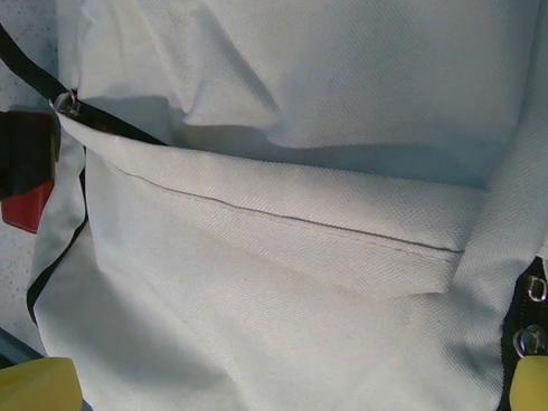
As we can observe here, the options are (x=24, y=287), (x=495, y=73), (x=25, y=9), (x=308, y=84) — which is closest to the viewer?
(x=495, y=73)

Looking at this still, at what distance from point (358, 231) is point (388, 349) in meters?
0.056

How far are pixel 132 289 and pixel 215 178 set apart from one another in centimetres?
14.5

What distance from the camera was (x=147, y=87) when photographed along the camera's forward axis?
198 mm

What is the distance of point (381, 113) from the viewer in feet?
0.454

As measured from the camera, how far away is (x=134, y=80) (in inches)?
7.98

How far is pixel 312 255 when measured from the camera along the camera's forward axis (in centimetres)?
14.8

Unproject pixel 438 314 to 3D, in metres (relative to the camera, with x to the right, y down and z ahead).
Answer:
(0.058, 0.039, 0.152)

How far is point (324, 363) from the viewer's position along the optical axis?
0.603 feet

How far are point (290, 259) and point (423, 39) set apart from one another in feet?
0.273

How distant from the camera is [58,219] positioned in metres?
0.315

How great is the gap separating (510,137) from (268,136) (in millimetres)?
78

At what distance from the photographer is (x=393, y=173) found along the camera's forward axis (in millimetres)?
138

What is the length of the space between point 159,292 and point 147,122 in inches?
3.62

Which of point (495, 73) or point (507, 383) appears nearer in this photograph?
point (495, 73)

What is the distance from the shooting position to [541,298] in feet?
0.506

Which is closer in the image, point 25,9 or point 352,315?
point 352,315

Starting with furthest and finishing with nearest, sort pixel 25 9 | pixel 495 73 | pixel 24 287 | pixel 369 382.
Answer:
pixel 24 287, pixel 25 9, pixel 369 382, pixel 495 73

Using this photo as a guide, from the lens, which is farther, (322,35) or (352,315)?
(352,315)

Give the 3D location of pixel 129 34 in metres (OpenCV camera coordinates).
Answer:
(-0.067, -0.080, 0.206)

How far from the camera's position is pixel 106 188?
0.263m

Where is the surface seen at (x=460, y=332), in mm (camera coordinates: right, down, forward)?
(67, 46, 153)
